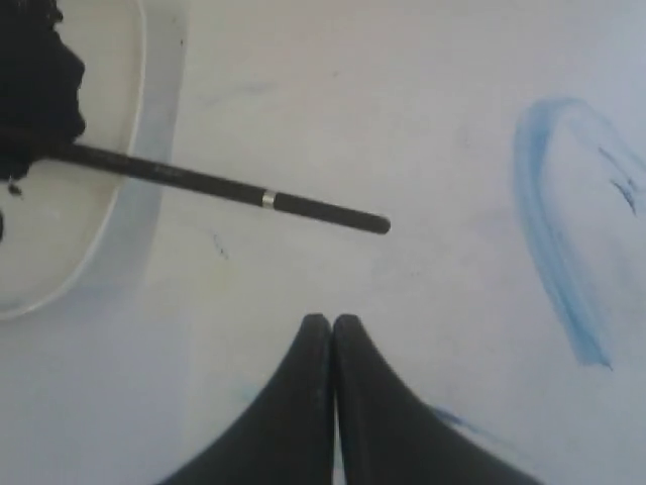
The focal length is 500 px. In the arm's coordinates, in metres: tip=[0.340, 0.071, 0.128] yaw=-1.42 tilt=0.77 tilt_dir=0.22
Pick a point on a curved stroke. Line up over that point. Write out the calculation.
Curved stroke: pixel (545, 253)
Going straight down, the gripper lands at: (335, 398)
Error right in the image ≈ 0.109 m
Error up in the image ≈ 0.072 m
Image right, in the arm's axes = (cos(yaw), sin(yaw)) = (cos(-1.42), sin(-1.42)) = (0.150, -0.989)
Image up, in the arm's axes = (-sin(yaw), cos(yaw)) = (0.989, 0.150)
Move = error right × image right + error up × image up = 0.109 × (0.150, -0.989) + 0.072 × (0.989, 0.150) = (0.088, -0.097) m
Target = tip + move = (0.340, 0.071) + (0.088, -0.097) = (0.428, -0.026) m
Distance to move = √(0.088² + (-0.097)²) = 0.131 m
Lined up already (within 0.02 m)? 0.131 ≥ 0.02, so no
